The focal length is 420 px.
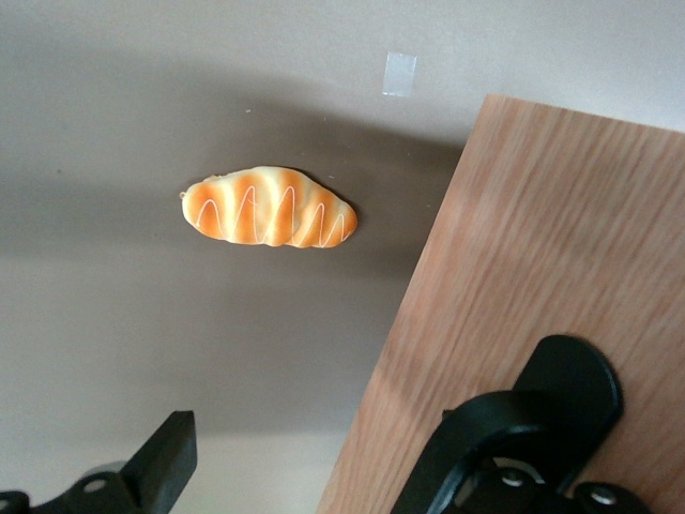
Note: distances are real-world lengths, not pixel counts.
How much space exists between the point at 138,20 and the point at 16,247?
18.3 cm

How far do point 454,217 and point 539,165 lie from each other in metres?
0.043

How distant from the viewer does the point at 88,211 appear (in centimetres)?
30.2

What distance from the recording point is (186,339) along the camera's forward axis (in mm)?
374

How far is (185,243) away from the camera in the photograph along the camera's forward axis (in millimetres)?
334

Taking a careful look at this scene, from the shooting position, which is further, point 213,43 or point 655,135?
point 213,43

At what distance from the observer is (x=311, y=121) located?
0.318m

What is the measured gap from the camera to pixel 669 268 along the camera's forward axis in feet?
0.338

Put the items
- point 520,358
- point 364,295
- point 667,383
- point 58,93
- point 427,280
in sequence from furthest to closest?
point 364,295
point 58,93
point 427,280
point 520,358
point 667,383

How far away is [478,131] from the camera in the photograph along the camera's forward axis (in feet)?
0.556

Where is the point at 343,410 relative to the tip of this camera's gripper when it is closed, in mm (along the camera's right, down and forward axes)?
(9, 115, 308)

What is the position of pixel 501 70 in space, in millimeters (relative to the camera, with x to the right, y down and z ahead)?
(129, -160, 341)

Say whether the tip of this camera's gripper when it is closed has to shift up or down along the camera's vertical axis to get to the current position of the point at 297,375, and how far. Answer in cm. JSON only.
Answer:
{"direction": "down", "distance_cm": 6.3}

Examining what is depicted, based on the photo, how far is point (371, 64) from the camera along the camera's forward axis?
1.021 ft

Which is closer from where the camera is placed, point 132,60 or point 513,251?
point 513,251

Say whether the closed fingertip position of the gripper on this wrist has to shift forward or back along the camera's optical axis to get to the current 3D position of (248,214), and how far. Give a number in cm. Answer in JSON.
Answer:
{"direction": "forward", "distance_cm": 13.5}

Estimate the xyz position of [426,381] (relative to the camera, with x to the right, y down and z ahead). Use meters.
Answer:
(0.035, 0.051, 0.178)

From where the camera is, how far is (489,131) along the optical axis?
0.538 feet

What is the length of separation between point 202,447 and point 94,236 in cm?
25.3

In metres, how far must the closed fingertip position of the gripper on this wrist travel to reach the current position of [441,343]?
0.056

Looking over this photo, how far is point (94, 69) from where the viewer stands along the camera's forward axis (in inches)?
10.42

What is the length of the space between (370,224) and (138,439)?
31.3 centimetres

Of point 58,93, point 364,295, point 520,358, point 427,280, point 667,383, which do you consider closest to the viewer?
point 667,383

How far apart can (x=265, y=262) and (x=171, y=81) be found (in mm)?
155

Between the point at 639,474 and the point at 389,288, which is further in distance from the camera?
the point at 389,288

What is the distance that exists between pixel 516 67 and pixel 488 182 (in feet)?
0.793

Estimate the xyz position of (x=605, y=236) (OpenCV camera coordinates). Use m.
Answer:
(0.074, -0.008, 0.118)
